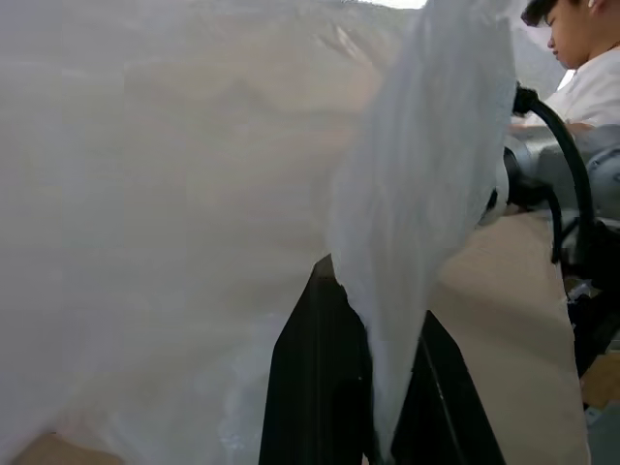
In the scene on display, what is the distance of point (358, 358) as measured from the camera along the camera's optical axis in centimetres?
6.1

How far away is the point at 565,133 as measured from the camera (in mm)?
224

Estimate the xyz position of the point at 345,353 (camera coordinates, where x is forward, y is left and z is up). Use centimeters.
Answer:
(6.0, -0.6, -1.8)

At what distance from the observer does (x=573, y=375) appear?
256 millimetres

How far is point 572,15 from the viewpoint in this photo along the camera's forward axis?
0.868 metres

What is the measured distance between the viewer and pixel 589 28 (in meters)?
0.854

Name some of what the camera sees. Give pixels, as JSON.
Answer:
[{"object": "person", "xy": [581, 58]}]

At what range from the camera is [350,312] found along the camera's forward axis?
6.5 centimetres

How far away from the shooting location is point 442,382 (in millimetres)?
61

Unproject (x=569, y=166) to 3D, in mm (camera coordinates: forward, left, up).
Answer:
(228, -157, 43)

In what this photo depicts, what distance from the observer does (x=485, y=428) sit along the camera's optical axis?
0.188 feet
